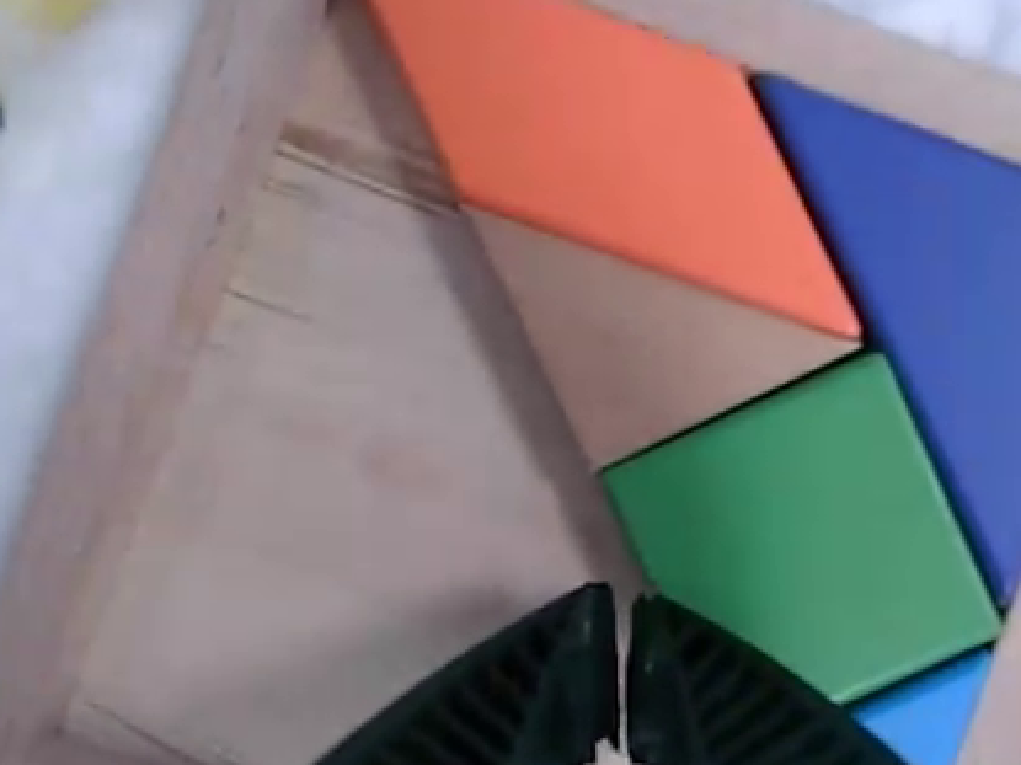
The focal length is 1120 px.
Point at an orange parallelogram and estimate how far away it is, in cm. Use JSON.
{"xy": [596, 131], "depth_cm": 12.7}
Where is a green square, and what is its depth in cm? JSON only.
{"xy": [803, 522], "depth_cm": 12.8}
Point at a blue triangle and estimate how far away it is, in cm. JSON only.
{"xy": [975, 291], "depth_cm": 12.7}
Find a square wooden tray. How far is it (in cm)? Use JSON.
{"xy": [121, 446], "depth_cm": 13.3}
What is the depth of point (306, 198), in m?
0.13
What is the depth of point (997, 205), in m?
0.13
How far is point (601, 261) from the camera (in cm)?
12.8
